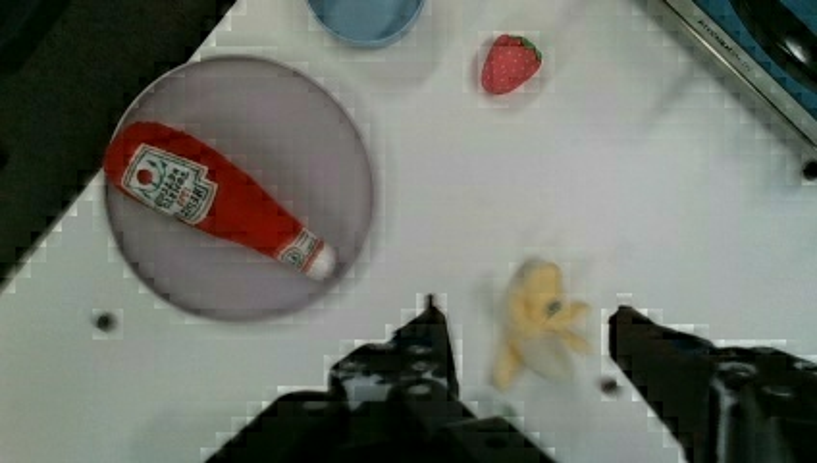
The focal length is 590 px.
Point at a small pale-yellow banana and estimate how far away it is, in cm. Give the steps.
Pixel: (540, 319)
Edge pixels: (537, 376), (558, 266)
Size in pixels = sqrt((558 - 537)**2 + (376 - 266)**2) = 112 px
Physical size ~ 10.8 cm
Depth = focal length * physical size / size in pixels = 590 * 10.8 / 112 = 56.9 cm
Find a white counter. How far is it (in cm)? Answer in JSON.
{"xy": [598, 203], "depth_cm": 57.9}
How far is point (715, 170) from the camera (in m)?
0.581
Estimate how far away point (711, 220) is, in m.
0.580
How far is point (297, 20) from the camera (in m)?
0.590
